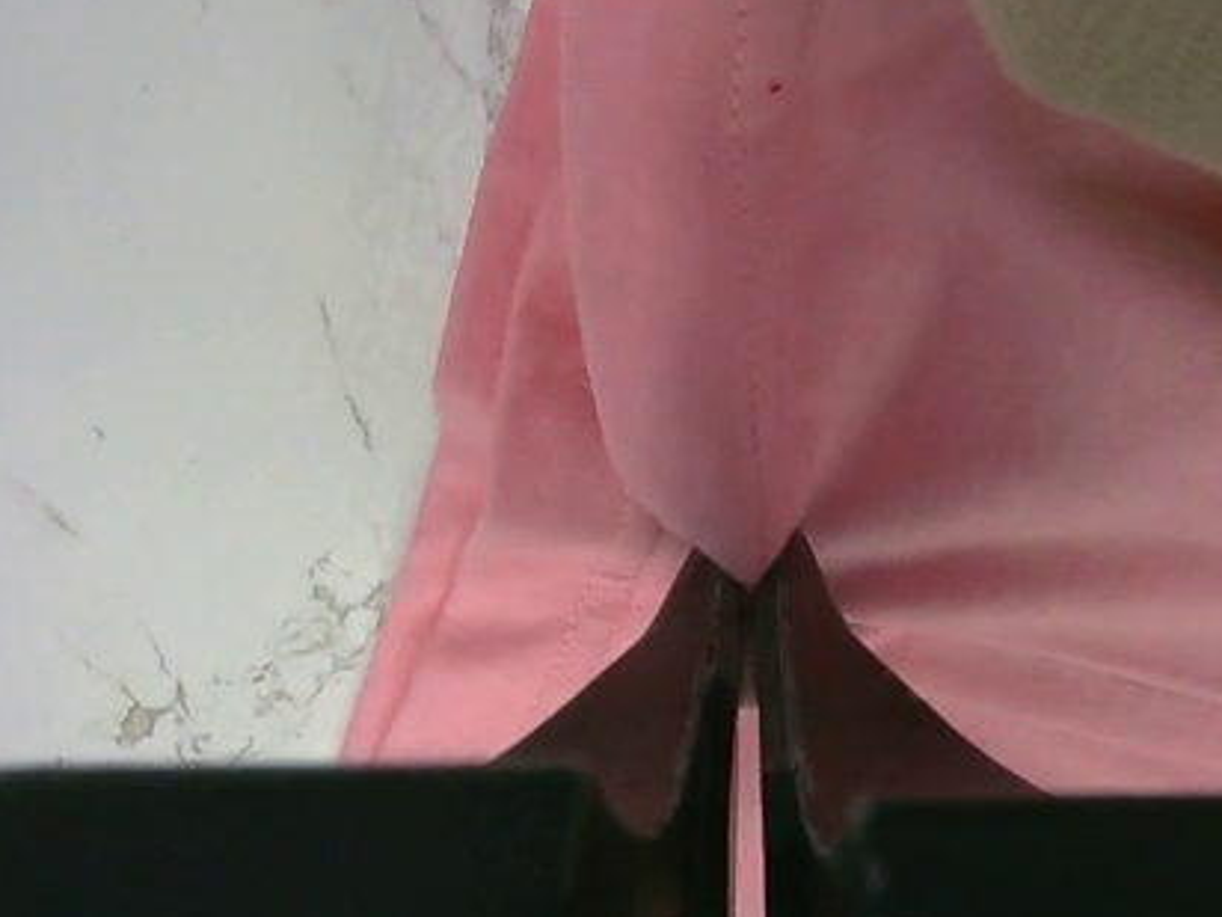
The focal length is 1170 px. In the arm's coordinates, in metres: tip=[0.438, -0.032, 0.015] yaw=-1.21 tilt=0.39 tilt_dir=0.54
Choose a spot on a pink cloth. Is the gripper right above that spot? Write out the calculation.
Pink cloth: pixel (1178, 529)
Going straight down, the gripper lands at: (752, 560)
Offset right in the image ≈ 0.051 m
Offset up in the image ≈ 0.011 m
Image right, in the arm's axes = (cos(yaw), sin(yaw)) = (cos(-1.21), sin(-1.21)) = (0.353, -0.936)
Image up, in the arm's axes = (-sin(yaw), cos(yaw)) = (0.936, 0.353)
Move = offset right × image right + offset up × image up = 0.051 × (0.353, -0.936) + 0.011 × (0.936, 0.353) = (0.028, -0.044) m
New position = tip + move = (0.438, -0.032) + (0.028, -0.044) = (0.466, -0.076) m
Length of the move = √(0.028² + (-0.044)²) = 0.052 m
Lined up (within 0.02 m)? 0.052 ≥ 0.02, so no
